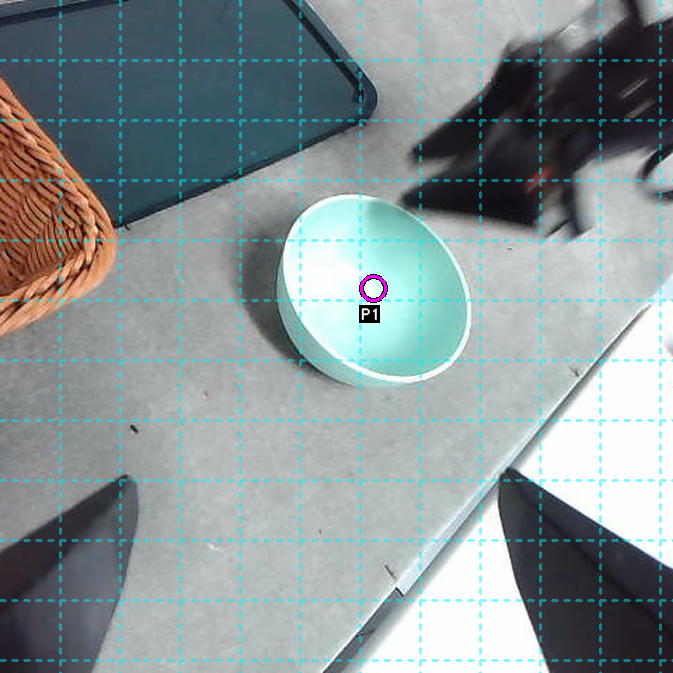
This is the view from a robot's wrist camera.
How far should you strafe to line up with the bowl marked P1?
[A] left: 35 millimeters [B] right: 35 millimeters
B
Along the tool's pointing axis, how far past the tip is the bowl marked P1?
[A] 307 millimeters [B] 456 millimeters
A
